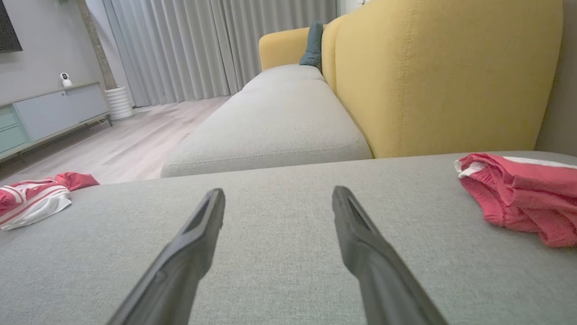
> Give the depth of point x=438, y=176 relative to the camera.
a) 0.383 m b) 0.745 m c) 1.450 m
a
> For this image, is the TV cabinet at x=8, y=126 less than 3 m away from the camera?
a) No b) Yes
b
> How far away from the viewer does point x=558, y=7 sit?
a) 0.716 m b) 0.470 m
b
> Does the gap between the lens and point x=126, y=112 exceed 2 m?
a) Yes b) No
a
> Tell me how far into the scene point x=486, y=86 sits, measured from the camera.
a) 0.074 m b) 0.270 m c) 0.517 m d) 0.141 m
c
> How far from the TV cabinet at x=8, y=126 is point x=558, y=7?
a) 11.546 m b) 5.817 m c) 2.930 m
c
